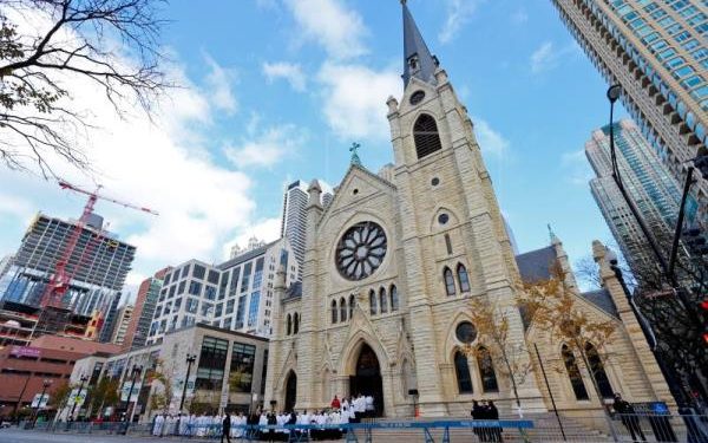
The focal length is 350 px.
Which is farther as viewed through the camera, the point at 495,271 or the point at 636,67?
the point at 636,67

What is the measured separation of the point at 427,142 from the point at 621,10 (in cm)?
4039

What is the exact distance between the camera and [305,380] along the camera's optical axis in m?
23.0

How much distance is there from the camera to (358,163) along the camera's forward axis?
1160 inches

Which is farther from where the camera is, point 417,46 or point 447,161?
point 417,46

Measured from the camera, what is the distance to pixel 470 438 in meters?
12.9

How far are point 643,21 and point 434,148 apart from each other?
126ft

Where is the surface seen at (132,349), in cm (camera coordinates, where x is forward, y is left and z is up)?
(4516, 2870, -1653)

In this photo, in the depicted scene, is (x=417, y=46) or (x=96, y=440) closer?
(x=96, y=440)

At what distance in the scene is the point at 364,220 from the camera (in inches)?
1069

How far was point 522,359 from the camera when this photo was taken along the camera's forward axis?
54.9 feet

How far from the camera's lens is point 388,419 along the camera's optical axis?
18.1 meters

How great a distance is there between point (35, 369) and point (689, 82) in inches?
4171

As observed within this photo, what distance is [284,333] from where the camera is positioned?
1069 inches

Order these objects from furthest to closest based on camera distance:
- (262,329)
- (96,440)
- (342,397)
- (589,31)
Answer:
(262,329)
(589,31)
(342,397)
(96,440)

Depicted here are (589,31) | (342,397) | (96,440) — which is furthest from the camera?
(589,31)

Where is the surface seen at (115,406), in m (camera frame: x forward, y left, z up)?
(41.00, 28.14, -21.82)

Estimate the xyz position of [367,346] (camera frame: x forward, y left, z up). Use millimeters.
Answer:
(22812, -889, -8196)

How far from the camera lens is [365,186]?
28.3m

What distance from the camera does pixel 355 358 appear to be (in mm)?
22656

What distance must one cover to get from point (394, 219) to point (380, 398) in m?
11.8

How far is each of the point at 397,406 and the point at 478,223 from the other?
11.5m

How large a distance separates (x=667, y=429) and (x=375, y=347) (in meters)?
14.9
